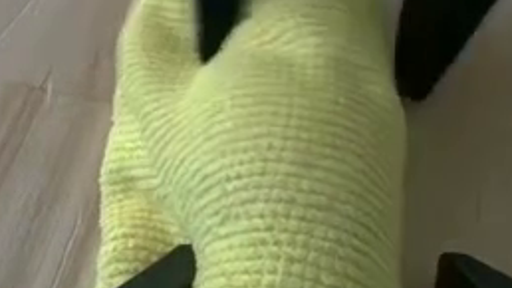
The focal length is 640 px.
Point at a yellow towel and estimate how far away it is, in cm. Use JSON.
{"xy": [253, 167], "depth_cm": 9.9}
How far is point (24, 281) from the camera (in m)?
0.123
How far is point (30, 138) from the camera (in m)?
0.139
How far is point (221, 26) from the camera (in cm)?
11.8
